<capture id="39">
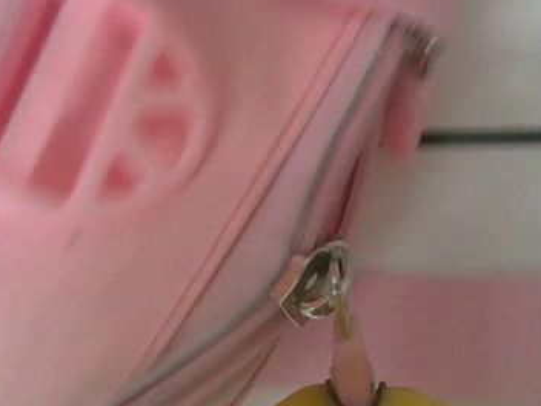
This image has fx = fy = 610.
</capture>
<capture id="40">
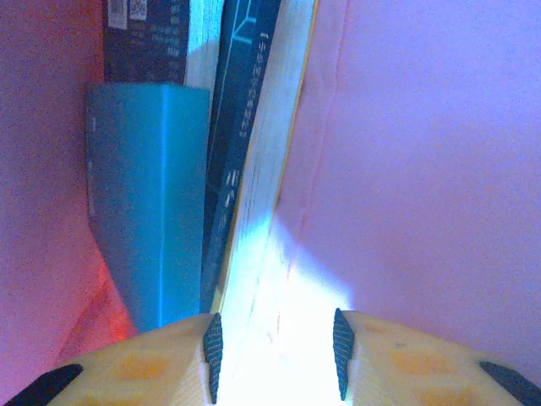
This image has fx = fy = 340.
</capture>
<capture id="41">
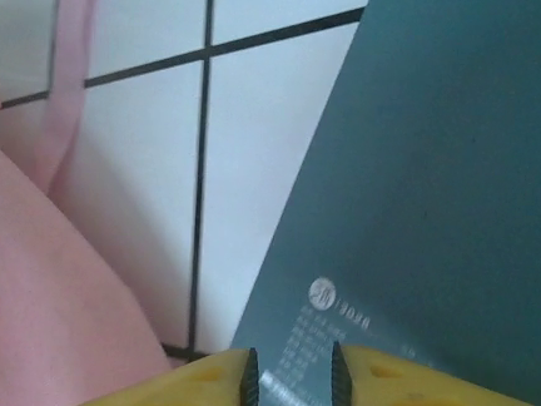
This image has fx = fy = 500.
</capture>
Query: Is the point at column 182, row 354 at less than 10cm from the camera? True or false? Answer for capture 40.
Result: True.
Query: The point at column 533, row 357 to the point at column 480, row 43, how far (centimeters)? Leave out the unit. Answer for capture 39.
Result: 7.0
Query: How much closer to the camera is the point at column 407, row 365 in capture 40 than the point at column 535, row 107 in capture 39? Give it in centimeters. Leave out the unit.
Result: 6.5
